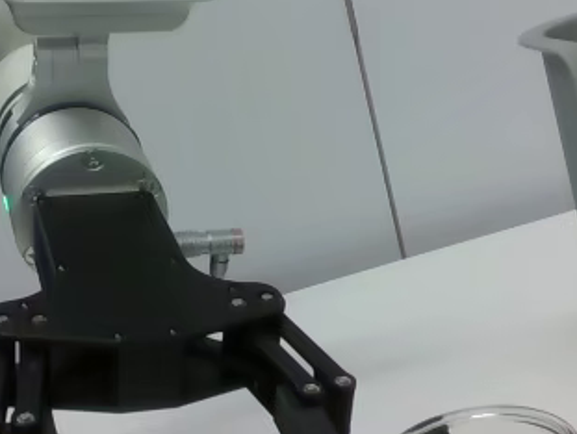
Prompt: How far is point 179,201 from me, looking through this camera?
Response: 84.4 centimetres

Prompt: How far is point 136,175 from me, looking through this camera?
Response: 43.8 centimetres

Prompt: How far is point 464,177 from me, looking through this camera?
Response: 88.2 centimetres

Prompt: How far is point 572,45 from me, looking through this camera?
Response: 42.1 centimetres

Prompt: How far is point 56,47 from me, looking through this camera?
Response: 44.7 centimetres

